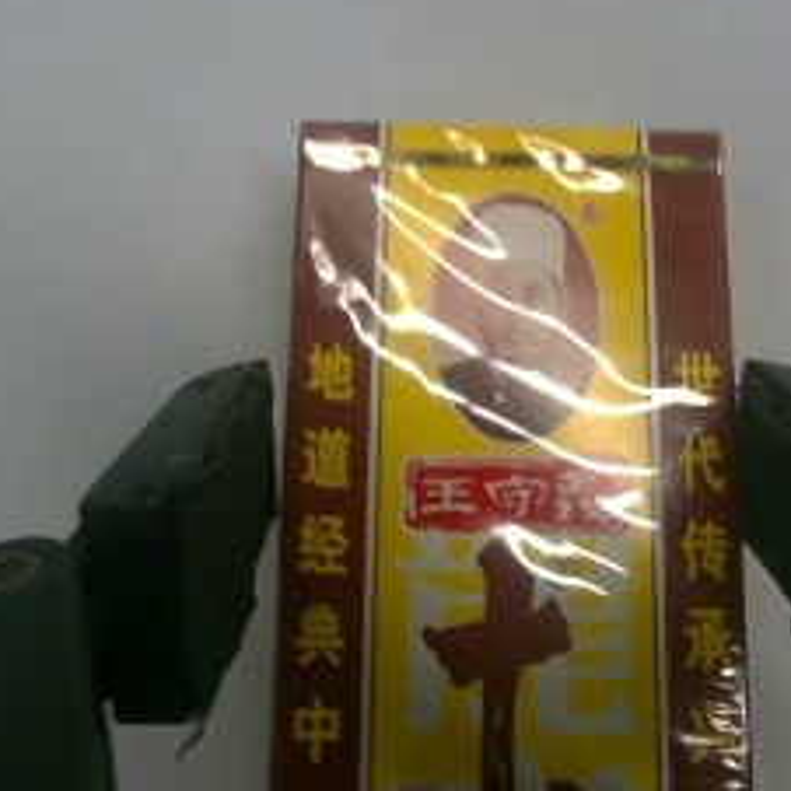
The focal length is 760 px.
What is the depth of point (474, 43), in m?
0.135
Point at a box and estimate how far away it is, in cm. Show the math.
Position in the image: (509, 635)
Opposite edges: (285, 456), (733, 456)
Size in the image = 733 - 285 = 448 px
Actual size: about 5.1 cm
Distance = focal length * actual size / size in the image = 760 * 5.1 / 448 = 8.7 cm
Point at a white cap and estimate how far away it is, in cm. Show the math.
Position in the image: (519, 229)
Opposite edges: (476, 219), (566, 248)
Size in the image = sqrt((566 - 476)^2 + (248 - 219)^2) = 95 px
Actual size: about 1.1 cm
Distance = focal length * actual size / size in the image = 760 * 1.1 / 95 = 8.8 cm
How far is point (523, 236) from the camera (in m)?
0.090
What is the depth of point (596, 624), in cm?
8.4
